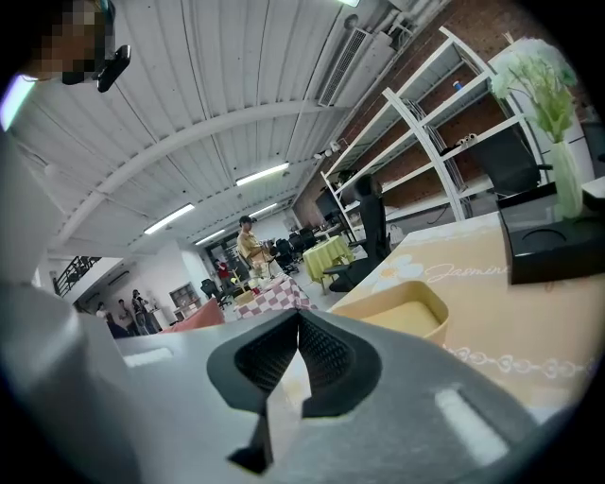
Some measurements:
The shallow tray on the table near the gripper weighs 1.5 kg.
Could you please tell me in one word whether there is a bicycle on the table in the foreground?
No

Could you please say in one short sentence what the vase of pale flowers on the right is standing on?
The vase is standing on a black box-like stand.

how far away is pixel (313, 130) from the camera in this shot
Round it. Tell me briefly.
The distance between the lens and pixel (313, 130) is 2.7 metres.

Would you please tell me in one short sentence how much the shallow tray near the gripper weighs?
The shallow tray weighs 1.5 kg.

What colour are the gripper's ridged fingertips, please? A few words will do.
Black

